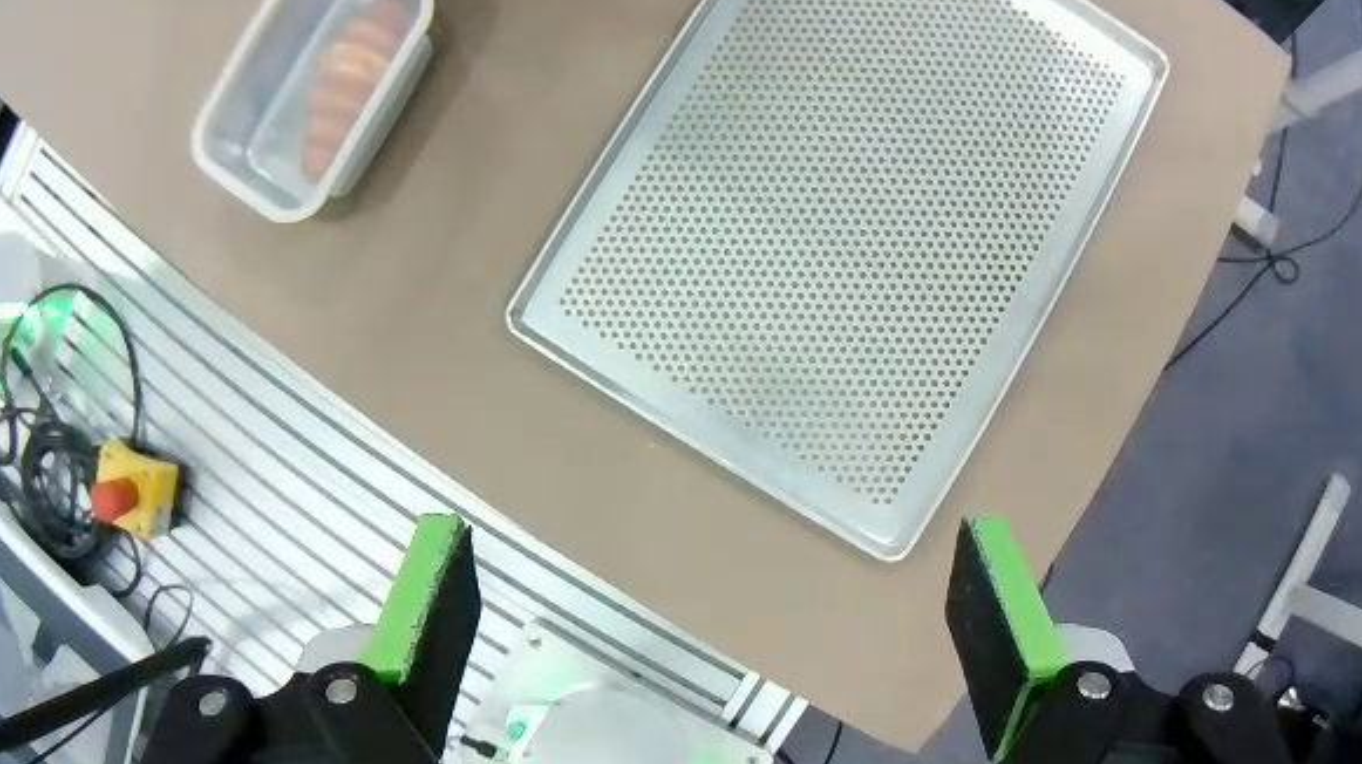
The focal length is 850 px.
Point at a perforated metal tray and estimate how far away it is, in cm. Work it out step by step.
Location: (816, 244)
Edge pixels: (651, 77), (1044, 319)
Span in pixels = sqrt((1044 - 651)^2 + (319 - 77)^2) = 462 px
True span ≈ 31.0 cm
Depth = focal length * true span / span in pixels = 850 * 31.0 / 462 = 57.0 cm
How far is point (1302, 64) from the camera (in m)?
1.40
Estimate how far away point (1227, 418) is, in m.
1.38
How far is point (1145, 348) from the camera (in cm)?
53.5
